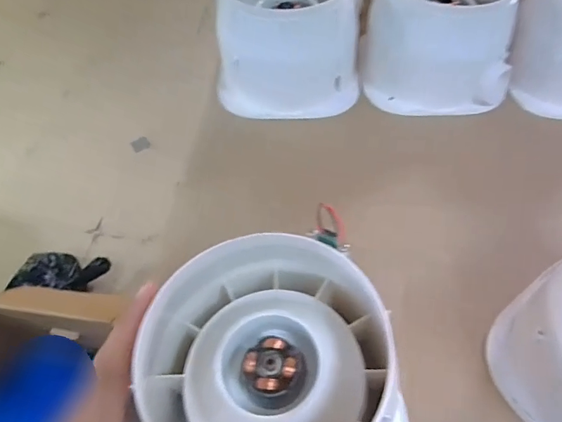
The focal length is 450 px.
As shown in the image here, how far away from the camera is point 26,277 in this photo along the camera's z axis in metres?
1.631

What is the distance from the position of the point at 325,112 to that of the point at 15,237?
78.02 inches

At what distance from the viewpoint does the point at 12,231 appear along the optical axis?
6.481 feet

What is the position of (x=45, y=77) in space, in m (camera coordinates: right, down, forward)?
(-1.067, -0.607, 2.102)

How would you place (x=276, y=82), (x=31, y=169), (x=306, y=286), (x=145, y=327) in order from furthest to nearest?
(x=31, y=169), (x=276, y=82), (x=306, y=286), (x=145, y=327)

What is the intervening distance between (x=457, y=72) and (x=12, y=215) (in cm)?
201.6

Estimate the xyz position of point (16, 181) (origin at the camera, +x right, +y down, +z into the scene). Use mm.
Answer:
(-1140, -126, 2005)

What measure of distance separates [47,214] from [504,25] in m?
2.020

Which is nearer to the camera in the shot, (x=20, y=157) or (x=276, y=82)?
(x=276, y=82)

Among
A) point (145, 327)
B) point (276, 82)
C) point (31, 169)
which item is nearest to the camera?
point (145, 327)

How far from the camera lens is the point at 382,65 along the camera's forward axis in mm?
408

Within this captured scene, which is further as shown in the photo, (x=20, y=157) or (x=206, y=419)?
(x=20, y=157)

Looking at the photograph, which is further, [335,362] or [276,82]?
[276,82]

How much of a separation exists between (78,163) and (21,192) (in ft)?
0.848

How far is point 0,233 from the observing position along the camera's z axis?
194.2 cm

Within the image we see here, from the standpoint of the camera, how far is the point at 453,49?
38.4cm

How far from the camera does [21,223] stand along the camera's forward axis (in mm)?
1964

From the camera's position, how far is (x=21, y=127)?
2088 millimetres

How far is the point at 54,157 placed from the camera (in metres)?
2.046

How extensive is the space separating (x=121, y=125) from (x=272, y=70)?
1.795 meters

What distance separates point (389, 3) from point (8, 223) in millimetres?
1996

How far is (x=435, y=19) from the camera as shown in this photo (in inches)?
14.87

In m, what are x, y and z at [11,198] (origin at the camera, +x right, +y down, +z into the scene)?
(-1.135, -0.053, 1.954)
